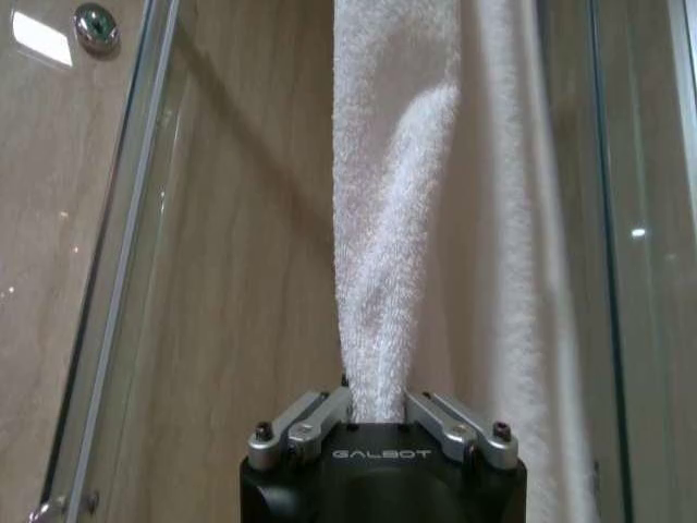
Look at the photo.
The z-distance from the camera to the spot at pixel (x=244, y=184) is 102.4 cm.
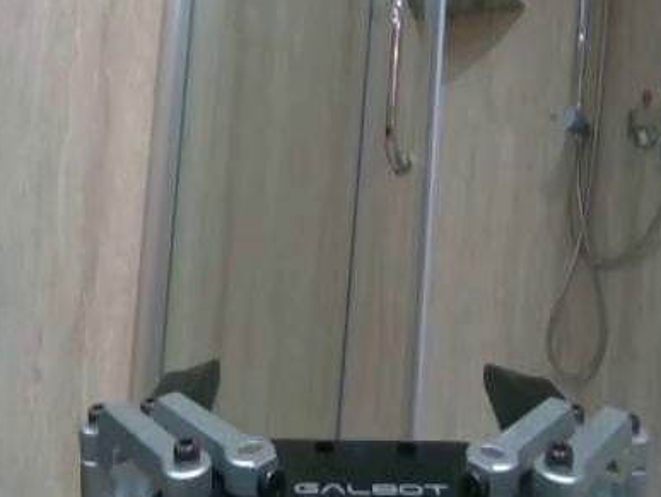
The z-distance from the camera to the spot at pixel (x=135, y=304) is 85.3 cm.
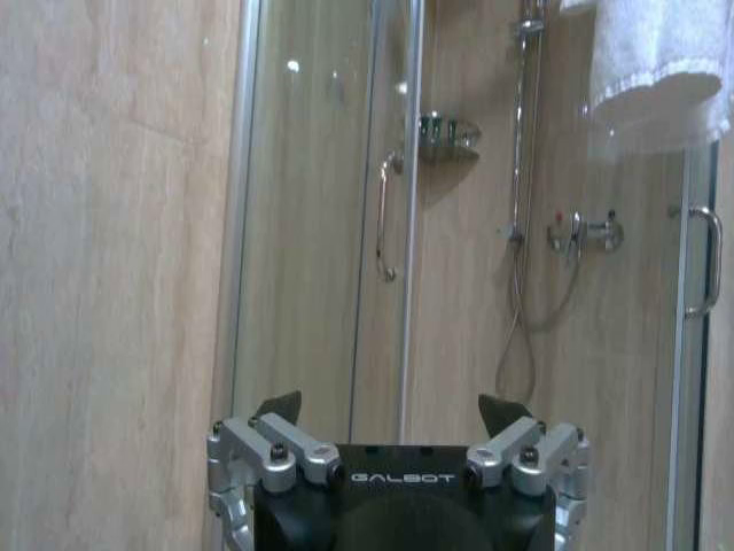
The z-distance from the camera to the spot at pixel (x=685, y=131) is 50.9 cm.
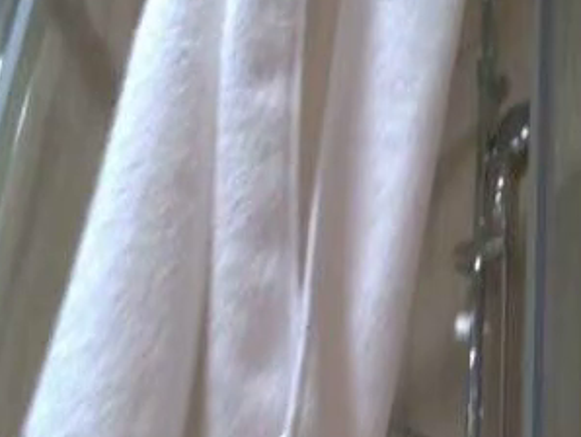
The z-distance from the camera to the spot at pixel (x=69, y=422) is 28.6 cm.
